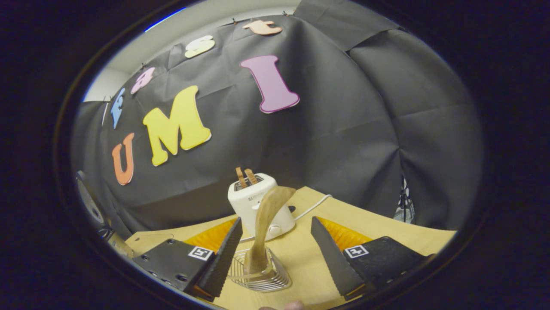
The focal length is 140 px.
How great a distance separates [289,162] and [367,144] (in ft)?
1.208

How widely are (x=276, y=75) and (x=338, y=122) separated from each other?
34.9cm

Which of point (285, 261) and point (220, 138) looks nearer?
point (285, 261)

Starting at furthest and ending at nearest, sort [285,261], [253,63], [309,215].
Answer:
[253,63]
[309,215]
[285,261]

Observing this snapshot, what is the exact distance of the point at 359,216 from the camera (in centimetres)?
29.4

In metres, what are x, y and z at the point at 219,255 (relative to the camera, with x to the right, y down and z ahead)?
(-0.035, 0.065, 0.070)

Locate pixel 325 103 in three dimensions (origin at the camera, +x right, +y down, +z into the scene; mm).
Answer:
(216, -305, 508)

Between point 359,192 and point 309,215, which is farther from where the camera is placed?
point 359,192

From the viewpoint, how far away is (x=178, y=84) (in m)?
0.467

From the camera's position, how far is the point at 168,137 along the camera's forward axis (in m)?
0.494

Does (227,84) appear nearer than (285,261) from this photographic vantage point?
No

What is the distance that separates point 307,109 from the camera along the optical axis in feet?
1.714

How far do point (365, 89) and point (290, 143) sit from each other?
1.574 feet

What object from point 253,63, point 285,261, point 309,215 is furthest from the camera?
point 253,63

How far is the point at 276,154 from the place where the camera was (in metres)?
0.559

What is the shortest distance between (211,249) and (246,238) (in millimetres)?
332

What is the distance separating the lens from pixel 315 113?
0.525 metres

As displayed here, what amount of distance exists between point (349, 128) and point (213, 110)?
57.8 cm

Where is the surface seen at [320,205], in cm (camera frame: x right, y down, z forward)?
(15.7, 14.0, 43.6)

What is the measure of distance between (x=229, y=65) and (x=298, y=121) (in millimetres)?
456

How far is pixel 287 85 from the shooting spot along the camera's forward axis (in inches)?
19.62

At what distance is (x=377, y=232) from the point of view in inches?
8.19

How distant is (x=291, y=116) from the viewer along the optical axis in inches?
20.82
